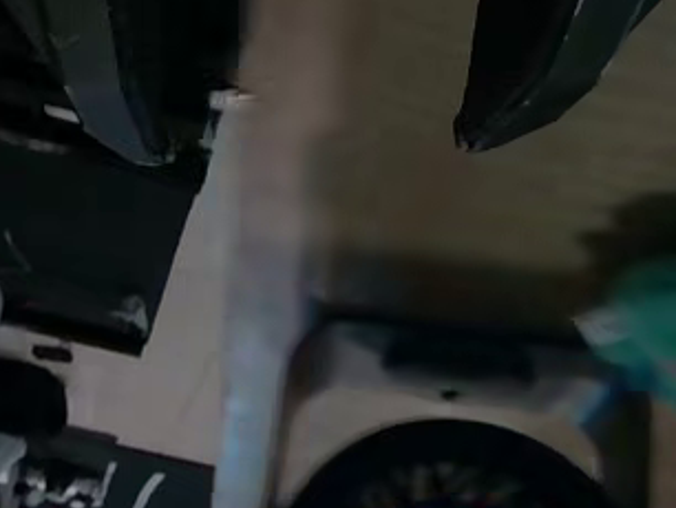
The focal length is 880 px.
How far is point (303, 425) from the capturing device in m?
0.373

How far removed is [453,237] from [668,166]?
7.7 cm

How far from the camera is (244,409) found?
46.9 centimetres

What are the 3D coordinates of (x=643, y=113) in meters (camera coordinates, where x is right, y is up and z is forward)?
(0.082, 0.038, 0.250)

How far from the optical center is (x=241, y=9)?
229 mm

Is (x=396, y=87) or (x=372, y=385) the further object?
(x=372, y=385)

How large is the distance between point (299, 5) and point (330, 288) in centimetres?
16.5

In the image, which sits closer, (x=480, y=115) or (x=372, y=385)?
(x=480, y=115)

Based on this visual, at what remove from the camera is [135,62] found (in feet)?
0.284

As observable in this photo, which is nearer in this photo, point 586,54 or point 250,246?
point 586,54

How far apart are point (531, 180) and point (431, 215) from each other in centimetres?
3.9

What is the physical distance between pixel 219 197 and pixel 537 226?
110 mm

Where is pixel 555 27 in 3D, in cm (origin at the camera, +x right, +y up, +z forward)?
(2.0, 2.1, 8.6)

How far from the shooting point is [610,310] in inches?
11.34

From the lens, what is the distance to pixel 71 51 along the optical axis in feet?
0.268

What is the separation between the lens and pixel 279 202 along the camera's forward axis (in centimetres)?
31.4

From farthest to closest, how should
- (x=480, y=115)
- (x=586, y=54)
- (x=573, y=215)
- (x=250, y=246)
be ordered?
(x=250, y=246), (x=573, y=215), (x=480, y=115), (x=586, y=54)

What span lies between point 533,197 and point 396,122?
57 millimetres

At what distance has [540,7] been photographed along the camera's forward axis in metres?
0.089

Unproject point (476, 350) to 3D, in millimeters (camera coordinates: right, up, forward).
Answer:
(58, -42, 389)

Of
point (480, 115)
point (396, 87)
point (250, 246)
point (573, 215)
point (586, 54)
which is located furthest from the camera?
point (250, 246)

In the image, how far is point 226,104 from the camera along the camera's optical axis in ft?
0.872

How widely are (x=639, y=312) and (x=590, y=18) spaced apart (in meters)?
0.212
